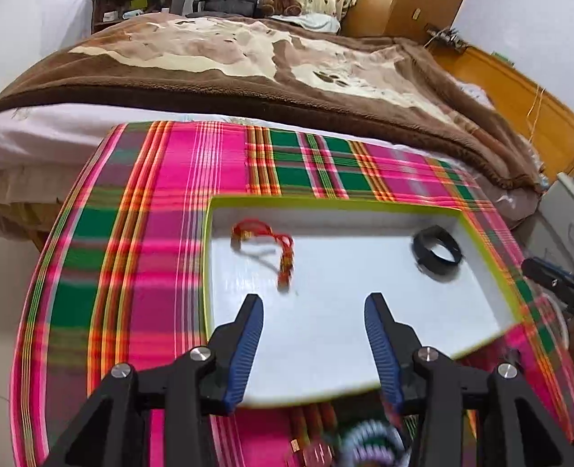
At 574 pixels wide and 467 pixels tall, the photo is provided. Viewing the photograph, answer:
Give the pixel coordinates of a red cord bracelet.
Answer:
[286,262]

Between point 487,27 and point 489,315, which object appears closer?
point 489,315

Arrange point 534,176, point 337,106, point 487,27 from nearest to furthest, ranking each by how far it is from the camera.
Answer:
point 337,106 → point 534,176 → point 487,27

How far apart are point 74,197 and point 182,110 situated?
10.90 inches

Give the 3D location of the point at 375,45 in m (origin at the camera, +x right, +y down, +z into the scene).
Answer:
(0.549, -1.235, 1.451)

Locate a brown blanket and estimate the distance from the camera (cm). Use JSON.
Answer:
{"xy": [249, 67], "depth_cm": 65.9}

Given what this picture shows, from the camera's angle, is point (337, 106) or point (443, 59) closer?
point (337, 106)

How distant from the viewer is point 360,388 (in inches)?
5.28

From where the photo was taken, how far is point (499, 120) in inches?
29.91

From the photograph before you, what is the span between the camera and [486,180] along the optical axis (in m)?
0.60

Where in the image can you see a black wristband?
(437, 250)

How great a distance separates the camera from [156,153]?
0.906 ft

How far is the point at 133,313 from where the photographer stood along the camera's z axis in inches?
6.54

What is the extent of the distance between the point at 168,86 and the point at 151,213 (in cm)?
31.8

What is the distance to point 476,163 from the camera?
1.881 ft

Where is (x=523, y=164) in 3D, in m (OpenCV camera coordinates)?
(0.782, -0.232, 0.657)

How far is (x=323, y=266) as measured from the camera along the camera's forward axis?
227mm

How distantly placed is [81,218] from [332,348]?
0.23 meters

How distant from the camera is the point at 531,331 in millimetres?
222

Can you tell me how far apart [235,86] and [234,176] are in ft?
0.86
